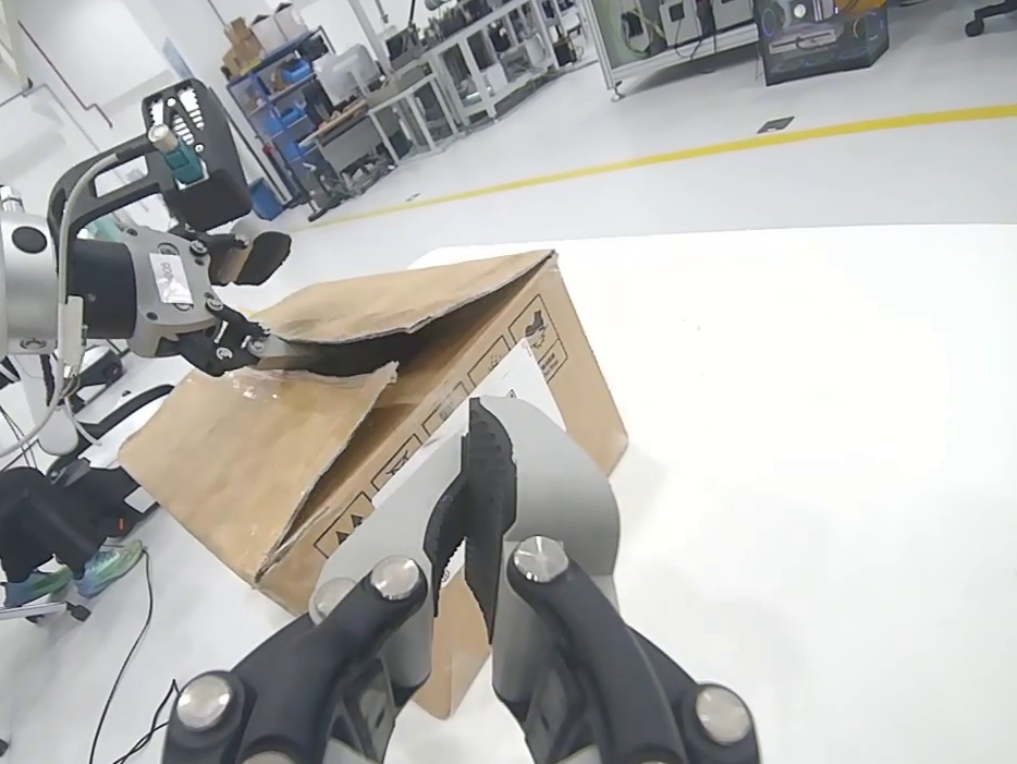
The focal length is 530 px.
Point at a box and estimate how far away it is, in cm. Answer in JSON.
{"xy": [821, 17], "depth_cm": 208.4}
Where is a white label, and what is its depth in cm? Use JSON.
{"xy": [168, 269], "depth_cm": 32.3}
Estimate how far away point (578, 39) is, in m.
4.828
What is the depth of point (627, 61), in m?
3.197
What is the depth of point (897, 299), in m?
0.361
